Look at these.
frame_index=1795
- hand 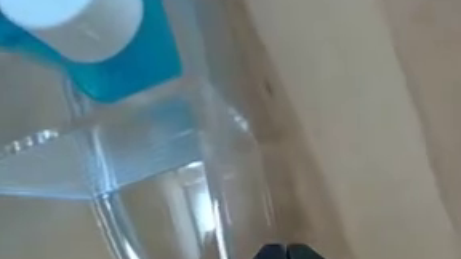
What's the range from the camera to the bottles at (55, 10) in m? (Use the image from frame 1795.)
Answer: approx. 0.107m
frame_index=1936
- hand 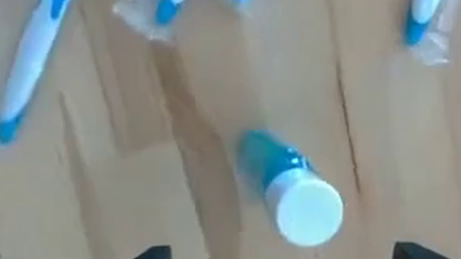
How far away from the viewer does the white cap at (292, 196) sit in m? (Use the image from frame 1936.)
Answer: approx. 0.172m
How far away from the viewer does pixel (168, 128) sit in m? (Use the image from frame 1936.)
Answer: approx. 0.245m
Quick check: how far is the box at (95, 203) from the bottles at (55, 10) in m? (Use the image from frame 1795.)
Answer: approx. 0.104m
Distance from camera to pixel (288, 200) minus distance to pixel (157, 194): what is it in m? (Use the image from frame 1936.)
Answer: approx. -0.075m
